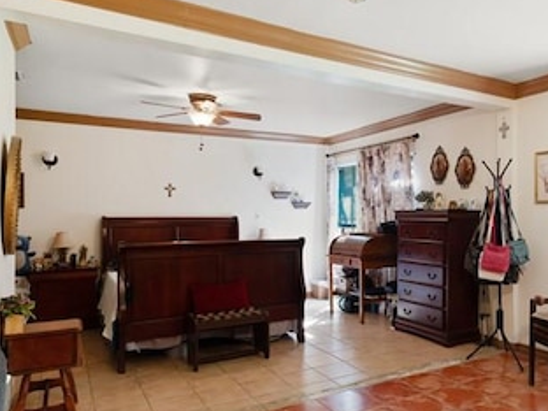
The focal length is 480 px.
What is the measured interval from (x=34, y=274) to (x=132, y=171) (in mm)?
1703

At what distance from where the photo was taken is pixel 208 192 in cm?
718

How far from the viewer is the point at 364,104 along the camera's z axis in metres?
5.30

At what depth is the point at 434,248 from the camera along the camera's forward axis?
178 inches

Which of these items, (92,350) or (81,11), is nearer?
(81,11)

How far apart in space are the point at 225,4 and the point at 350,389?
8.79ft

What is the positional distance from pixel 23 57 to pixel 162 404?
9.37 ft

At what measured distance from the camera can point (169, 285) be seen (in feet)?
14.7

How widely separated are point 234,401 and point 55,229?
3.97m

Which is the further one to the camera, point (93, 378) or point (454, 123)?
point (454, 123)

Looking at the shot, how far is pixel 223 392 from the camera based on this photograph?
3.61m

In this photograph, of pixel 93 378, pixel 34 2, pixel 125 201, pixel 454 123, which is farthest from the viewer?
pixel 125 201

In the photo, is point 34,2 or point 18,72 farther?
point 18,72

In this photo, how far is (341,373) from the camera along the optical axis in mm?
3798

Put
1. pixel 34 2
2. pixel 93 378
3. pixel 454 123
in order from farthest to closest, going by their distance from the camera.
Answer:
pixel 454 123 > pixel 93 378 > pixel 34 2

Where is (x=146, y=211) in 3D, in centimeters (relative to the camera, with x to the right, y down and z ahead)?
(-156, 8, 685)

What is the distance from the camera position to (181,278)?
4505mm

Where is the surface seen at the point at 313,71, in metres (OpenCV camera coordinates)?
(0.31, -0.96, 3.47)

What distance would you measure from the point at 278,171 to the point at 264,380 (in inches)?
165

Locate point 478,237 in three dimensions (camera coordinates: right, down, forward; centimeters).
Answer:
(189, 30, 416)

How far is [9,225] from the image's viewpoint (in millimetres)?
3042

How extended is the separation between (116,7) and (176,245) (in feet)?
7.04

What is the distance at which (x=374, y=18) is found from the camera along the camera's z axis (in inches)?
118
